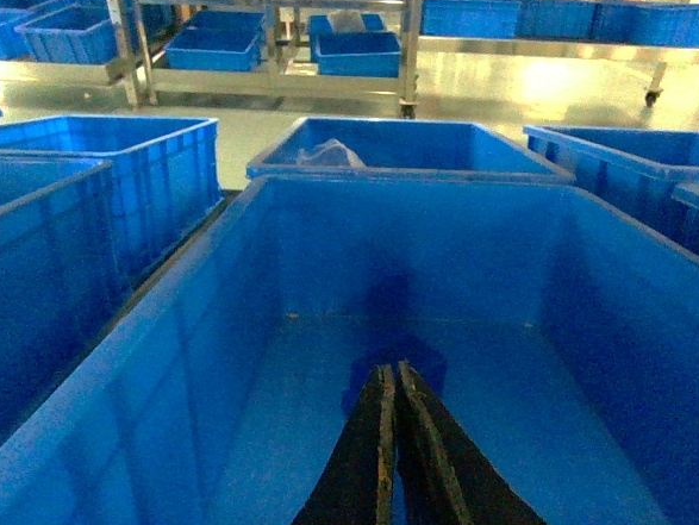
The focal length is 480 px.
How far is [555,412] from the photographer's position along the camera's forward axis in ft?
1.332

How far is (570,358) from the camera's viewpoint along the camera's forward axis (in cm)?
44.9

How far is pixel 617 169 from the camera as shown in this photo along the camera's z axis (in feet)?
1.979

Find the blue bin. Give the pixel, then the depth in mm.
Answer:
(139, 374), 199 mm

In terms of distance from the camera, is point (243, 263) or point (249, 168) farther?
point (249, 168)

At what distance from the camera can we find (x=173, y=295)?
0.237 m

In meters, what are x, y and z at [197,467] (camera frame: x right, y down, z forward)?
(-0.088, 0.118, 0.271)

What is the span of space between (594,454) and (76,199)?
1.670 feet

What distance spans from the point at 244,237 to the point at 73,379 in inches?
8.40

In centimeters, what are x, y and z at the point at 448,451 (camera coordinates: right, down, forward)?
(1.5, 2.9, 7.3)

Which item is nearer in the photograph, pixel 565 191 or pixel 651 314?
pixel 651 314

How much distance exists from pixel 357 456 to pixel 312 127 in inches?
35.96

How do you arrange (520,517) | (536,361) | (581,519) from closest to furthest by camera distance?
1. (520,517)
2. (581,519)
3. (536,361)

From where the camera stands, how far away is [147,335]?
0.205 meters

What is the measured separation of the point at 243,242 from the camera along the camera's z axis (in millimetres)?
376

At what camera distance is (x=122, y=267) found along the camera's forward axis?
566 mm

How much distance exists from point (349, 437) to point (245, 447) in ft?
1.019

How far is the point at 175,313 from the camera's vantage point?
237 millimetres
